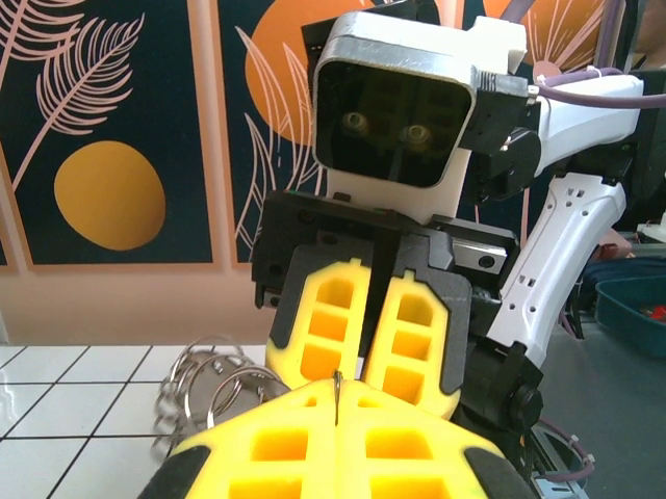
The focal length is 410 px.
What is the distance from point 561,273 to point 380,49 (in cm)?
35.5

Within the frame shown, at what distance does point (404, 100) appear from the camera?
0.11 meters

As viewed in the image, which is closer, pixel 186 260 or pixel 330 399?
pixel 330 399

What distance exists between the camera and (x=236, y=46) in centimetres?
59.3

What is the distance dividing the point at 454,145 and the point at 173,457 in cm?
10.6

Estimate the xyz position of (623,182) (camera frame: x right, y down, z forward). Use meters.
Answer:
(0.281, -0.067, 0.391)

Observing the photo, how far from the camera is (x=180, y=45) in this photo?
59.1cm

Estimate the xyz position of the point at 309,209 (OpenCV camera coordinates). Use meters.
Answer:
(-0.008, -0.015, 0.149)

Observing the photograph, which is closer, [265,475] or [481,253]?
[265,475]

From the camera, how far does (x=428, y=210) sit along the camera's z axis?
0.16 meters

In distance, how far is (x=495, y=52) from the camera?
0.365 feet

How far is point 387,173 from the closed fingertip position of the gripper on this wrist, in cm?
7.8

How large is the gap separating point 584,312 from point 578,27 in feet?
1.56

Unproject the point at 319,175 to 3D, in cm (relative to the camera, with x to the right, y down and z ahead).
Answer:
(-1.8, -12.3, 66.0)

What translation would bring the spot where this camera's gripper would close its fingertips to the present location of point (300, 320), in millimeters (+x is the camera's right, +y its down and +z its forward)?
(-10, -14, 28)

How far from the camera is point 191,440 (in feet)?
0.22

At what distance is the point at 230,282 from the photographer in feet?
2.34

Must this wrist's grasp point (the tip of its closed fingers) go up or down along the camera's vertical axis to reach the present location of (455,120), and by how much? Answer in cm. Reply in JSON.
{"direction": "up", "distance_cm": 7.1}

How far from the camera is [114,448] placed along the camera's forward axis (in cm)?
46.0

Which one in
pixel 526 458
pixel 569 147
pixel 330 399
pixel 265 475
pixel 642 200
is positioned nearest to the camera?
pixel 265 475

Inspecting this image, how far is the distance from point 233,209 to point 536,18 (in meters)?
0.54

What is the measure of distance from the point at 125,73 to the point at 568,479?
2.498 ft

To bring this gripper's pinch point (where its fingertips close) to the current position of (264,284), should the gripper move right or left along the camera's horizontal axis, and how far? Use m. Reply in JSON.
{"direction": "left", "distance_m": 0.029}

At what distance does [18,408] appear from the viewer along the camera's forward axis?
0.52 meters

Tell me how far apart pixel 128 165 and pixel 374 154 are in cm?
62.2

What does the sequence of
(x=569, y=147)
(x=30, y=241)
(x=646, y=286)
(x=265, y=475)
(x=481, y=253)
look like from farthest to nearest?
(x=646, y=286)
(x=30, y=241)
(x=569, y=147)
(x=481, y=253)
(x=265, y=475)

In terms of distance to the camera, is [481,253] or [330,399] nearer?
[330,399]
